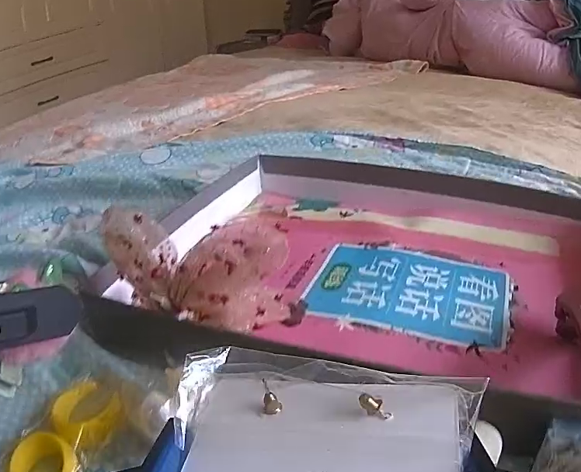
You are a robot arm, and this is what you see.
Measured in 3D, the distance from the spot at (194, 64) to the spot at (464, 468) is 162.1 cm.
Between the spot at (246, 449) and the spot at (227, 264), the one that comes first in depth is the spot at (246, 449).
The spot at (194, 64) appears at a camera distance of 153.3 cm.
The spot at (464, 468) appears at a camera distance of 8.7 cm.
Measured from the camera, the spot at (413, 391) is 10.5 cm away.
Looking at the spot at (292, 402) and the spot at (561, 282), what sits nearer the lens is the spot at (292, 402).
